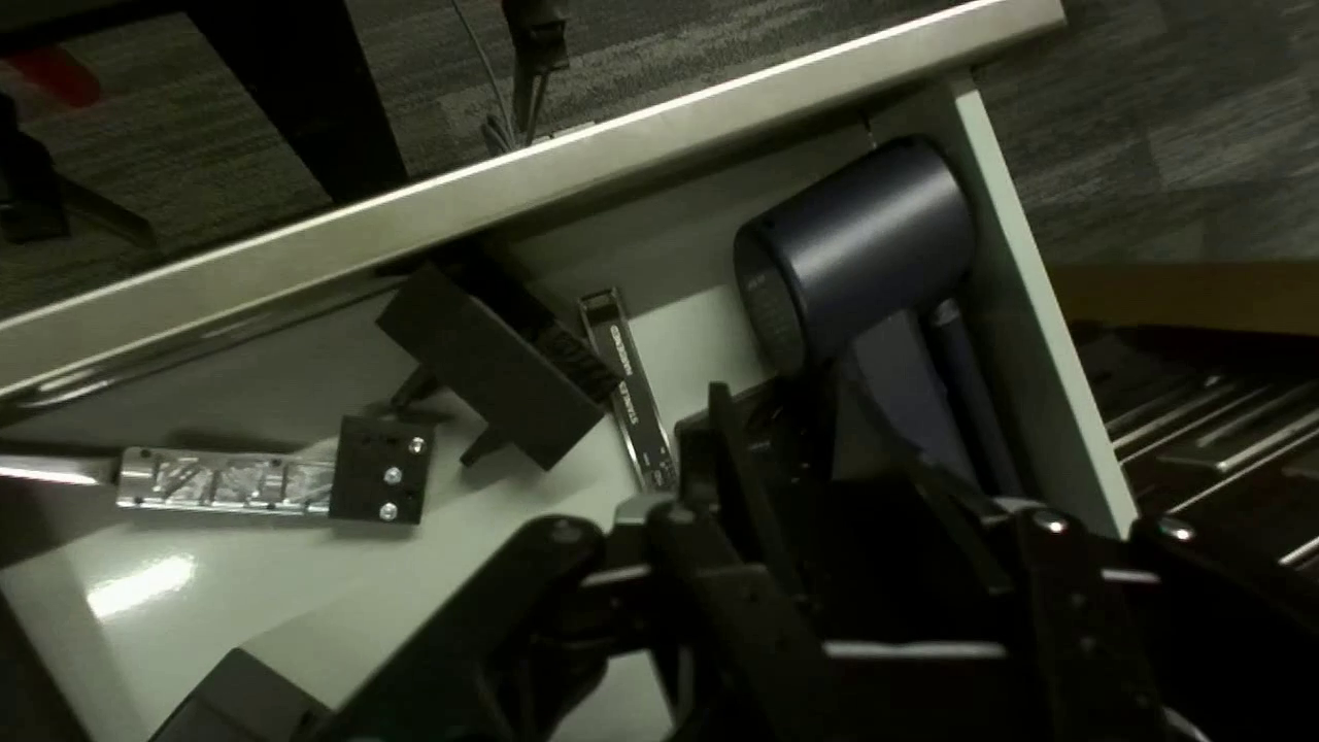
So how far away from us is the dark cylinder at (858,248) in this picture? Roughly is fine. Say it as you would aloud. two hundred sixty millimetres
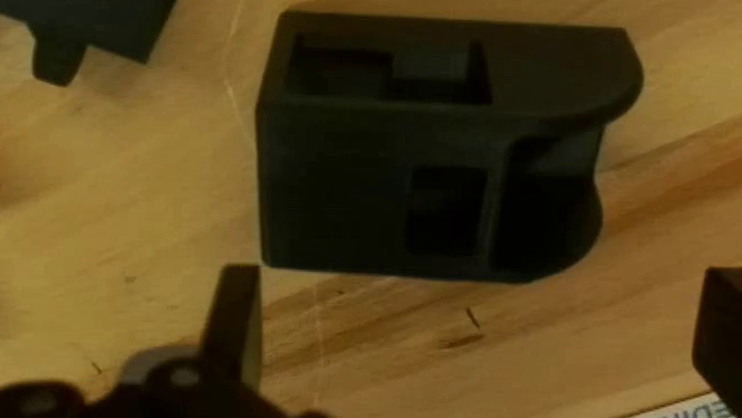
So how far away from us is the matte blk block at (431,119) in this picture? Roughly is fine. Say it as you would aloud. one hundred fifty-six millimetres
